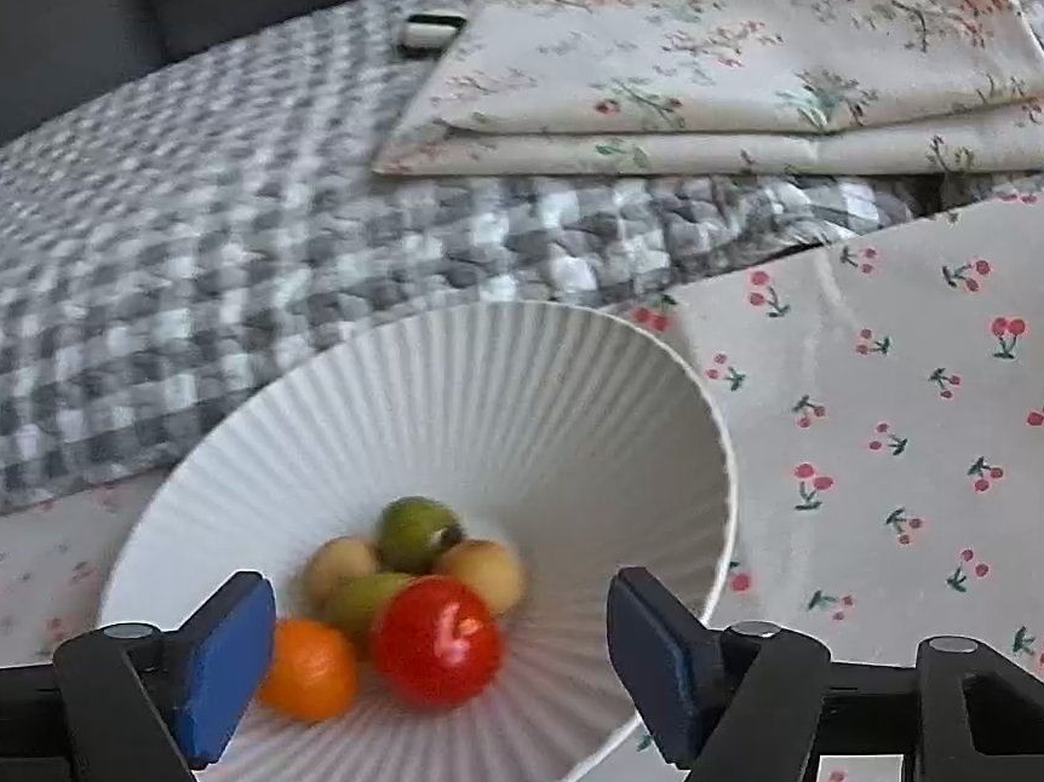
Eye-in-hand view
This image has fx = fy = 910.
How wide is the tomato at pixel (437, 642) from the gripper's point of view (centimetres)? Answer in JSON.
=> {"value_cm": 3.6}
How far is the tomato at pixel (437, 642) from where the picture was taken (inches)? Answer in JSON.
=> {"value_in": 9.5}
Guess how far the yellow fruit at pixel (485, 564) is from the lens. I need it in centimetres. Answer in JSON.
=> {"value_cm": 27.0}
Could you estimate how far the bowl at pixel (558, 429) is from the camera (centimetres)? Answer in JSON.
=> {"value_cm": 30.7}
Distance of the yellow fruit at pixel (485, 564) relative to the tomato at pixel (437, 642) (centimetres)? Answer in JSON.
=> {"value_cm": 3.5}
